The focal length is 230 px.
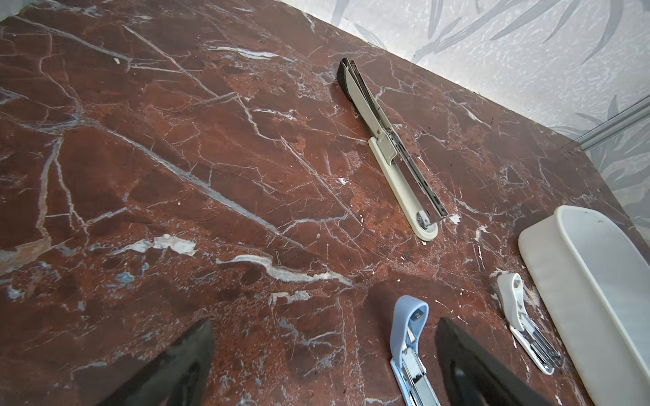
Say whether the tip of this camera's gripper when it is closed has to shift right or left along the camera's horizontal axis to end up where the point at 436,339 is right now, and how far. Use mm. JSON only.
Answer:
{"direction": "right", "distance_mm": 47}

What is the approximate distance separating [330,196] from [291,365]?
157 millimetres

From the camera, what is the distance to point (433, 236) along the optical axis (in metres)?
0.284

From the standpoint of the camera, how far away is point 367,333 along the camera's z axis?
0.210 metres

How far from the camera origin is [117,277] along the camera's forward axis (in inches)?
6.57

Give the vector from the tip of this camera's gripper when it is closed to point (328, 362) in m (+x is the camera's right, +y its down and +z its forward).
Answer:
(0.004, 0.073, 0.094)

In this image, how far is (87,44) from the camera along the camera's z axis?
0.814 feet

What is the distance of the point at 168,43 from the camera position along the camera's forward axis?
28.9 cm

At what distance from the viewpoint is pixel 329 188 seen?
0.893 ft

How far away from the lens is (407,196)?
0.297 m

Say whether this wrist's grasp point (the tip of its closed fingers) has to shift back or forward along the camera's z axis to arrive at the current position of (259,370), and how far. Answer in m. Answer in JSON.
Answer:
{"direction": "forward", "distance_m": 0.076}

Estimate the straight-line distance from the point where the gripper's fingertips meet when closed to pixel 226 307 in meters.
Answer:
0.120

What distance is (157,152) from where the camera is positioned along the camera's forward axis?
0.220 metres

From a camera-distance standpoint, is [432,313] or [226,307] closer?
[226,307]

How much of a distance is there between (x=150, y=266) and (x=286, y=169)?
0.149m

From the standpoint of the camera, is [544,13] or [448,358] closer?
[448,358]

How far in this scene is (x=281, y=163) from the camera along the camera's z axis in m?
0.264

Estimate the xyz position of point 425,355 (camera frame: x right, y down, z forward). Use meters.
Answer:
(0.098, 0.138, 0.220)

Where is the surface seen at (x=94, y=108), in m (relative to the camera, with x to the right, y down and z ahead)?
(-0.220, -0.084, 0.219)

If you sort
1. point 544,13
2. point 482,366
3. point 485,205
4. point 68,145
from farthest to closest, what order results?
point 544,13 > point 485,205 > point 68,145 > point 482,366

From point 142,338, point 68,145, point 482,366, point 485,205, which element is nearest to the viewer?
point 482,366

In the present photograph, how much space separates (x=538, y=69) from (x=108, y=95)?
0.830 meters

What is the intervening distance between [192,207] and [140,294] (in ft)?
0.238

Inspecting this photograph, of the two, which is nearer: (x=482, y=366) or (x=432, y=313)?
(x=482, y=366)

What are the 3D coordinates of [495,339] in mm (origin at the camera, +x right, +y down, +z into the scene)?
(191, 144, 254)

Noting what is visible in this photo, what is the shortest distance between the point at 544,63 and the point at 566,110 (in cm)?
18.9

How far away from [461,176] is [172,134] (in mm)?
409
